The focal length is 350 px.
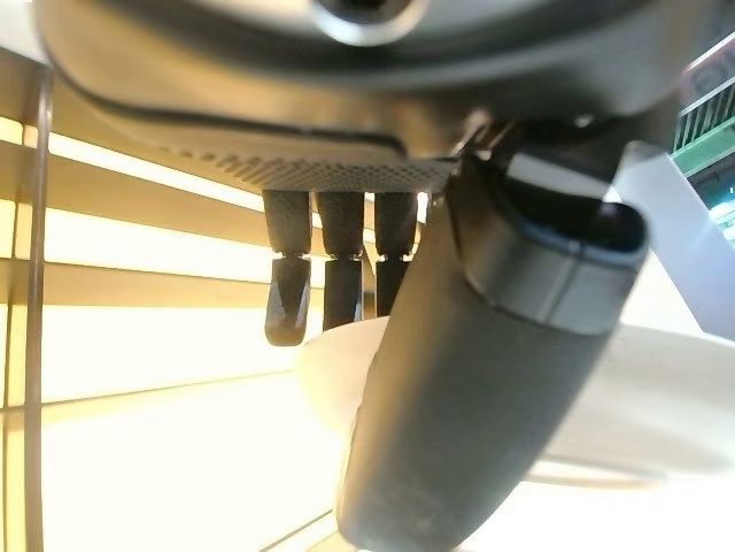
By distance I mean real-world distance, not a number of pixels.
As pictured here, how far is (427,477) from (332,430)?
38 millimetres

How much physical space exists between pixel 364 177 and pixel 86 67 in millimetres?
49

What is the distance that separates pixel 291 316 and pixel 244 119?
9.5 cm

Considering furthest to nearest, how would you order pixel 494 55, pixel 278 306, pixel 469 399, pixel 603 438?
pixel 278 306 > pixel 603 438 > pixel 469 399 > pixel 494 55

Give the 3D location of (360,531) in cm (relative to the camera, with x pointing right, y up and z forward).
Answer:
(-0.6, -6.5, 9.5)

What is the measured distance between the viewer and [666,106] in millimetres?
52

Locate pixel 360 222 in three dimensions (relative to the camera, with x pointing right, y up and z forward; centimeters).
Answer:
(-0.9, 2.7, 13.6)

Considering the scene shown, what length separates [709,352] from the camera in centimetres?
9.0

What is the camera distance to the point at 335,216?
132 mm

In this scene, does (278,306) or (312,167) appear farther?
(278,306)

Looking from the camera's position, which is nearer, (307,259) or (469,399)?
(469,399)

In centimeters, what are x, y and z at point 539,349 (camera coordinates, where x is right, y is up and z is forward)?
(2.7, -1.0, 6.1)

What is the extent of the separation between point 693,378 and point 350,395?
0.089 m

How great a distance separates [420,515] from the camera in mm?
85

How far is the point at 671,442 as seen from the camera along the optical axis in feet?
0.298

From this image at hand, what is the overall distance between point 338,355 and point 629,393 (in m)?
0.079

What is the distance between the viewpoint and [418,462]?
7.7cm

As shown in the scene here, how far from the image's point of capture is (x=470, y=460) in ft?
0.243

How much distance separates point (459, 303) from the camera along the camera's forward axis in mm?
61

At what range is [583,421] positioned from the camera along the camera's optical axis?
3.64 inches

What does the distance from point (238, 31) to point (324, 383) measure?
0.296ft

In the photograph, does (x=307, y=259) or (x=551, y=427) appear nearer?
(x=551, y=427)

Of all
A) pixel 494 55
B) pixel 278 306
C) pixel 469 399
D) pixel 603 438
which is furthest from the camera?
pixel 278 306
